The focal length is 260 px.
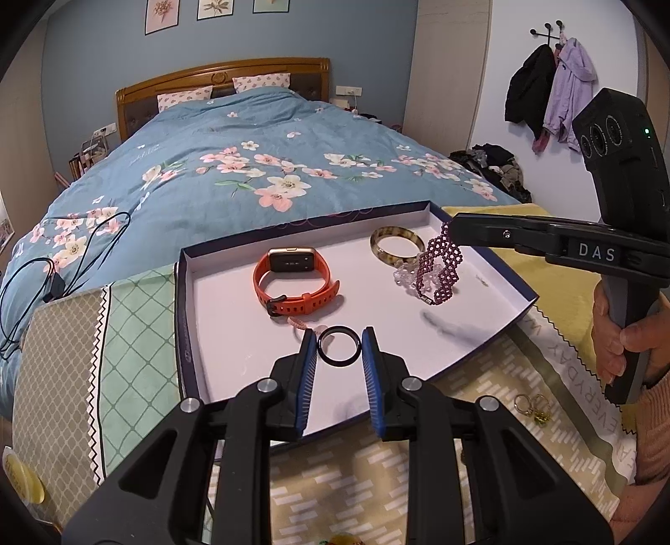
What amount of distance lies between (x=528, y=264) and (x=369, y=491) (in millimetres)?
330

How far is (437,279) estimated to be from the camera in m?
0.17

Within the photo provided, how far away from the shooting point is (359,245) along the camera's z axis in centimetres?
27.8

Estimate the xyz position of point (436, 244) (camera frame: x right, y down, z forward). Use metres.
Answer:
(0.069, -0.018, 0.169)

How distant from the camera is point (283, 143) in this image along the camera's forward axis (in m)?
0.85

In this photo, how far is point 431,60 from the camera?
1.65 m

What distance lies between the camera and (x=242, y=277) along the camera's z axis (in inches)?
9.02

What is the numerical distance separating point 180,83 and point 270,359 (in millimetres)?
2180

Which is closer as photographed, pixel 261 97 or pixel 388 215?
pixel 388 215

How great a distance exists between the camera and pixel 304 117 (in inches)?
54.24

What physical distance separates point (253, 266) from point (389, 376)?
18.9cm

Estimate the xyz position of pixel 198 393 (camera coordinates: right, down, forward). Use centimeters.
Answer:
(-8.6, 7.6, 12.8)

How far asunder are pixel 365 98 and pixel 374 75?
0.838 feet

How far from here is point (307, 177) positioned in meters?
0.56

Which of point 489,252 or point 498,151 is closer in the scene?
point 489,252

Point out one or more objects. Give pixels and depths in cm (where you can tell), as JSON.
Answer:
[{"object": "tray", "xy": [494, 268], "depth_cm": 24.6}, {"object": "purple bracelet", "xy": [440, 268]}, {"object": "watch", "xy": [293, 279], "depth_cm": 23.3}, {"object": "black ring", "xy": [338, 346]}]

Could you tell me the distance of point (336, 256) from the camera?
0.26 meters

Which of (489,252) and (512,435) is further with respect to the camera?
(489,252)
